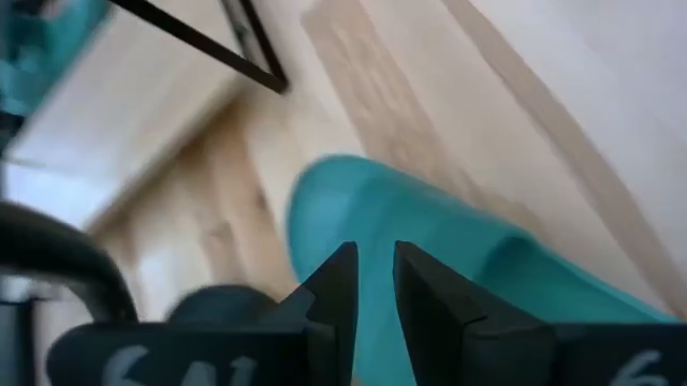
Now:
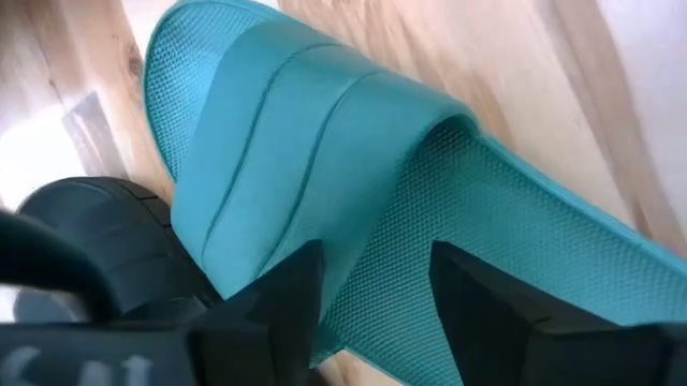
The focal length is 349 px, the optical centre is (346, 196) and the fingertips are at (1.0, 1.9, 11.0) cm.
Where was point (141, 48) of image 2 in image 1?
[271, 191]
